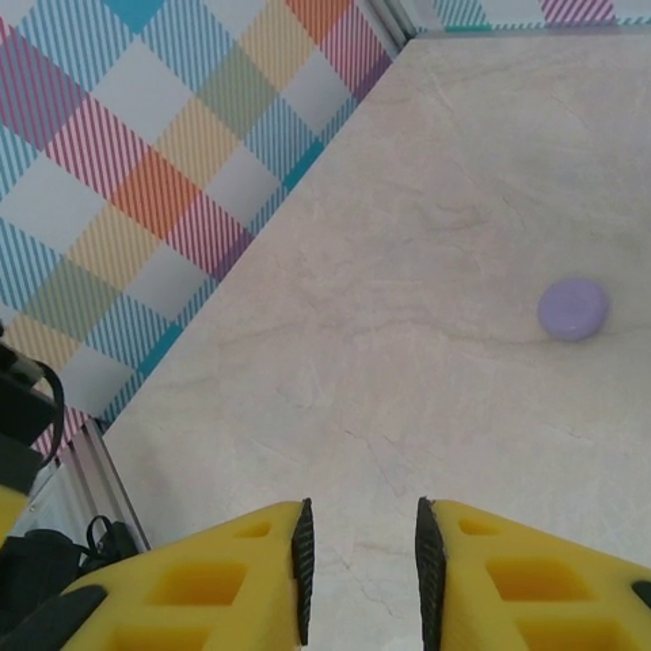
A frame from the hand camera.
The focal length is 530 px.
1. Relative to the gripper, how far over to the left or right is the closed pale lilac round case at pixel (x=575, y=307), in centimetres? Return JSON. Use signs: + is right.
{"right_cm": 16.0}
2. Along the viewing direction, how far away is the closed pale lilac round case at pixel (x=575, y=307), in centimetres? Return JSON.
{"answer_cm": 39.3}
